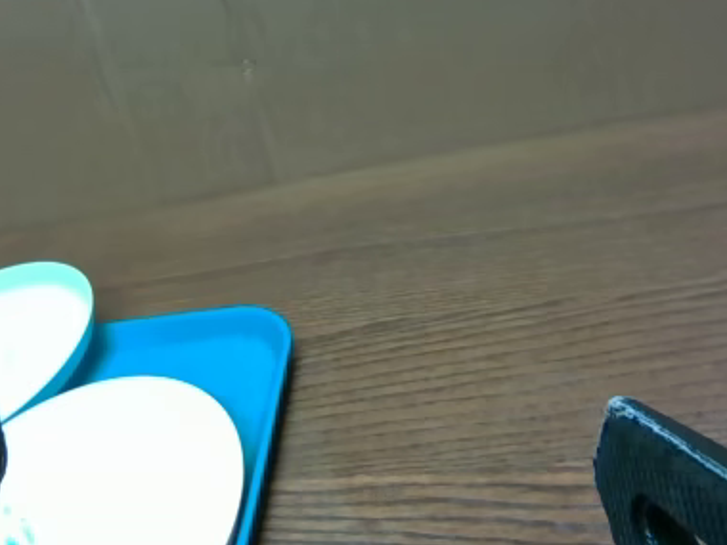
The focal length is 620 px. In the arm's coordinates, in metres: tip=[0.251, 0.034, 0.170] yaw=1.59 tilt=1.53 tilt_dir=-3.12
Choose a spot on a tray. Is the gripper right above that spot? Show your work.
Tray: pixel (222, 347)
Where the gripper would land: below the image
Gap right in the image ≈ -0.100 m
Gap up in the image ≈ 0.264 m
Image right, in the arm's axes = (cos(yaw), sin(yaw)) = (cos(1.59), sin(1.59)) = (-0.019, 1.000)
Image up, in the arm's axes = (-sin(yaw), cos(yaw)) = (-1.000, -0.019)
Move = gap right * image right + gap up * image up = -0.100 * (-0.019, 1.000) + 0.264 * (-1.000, -0.019) = (-0.262, -0.105) m
New position = tip + move = (0.251, 0.034) + (-0.262, -0.105) = (-0.011, -0.071) m
Length of the move = sqrt((-0.262)^2 + (-0.105)^2) = 0.282 m
Lined up (within 0.02 m)? 0.282 >= 0.02, so no
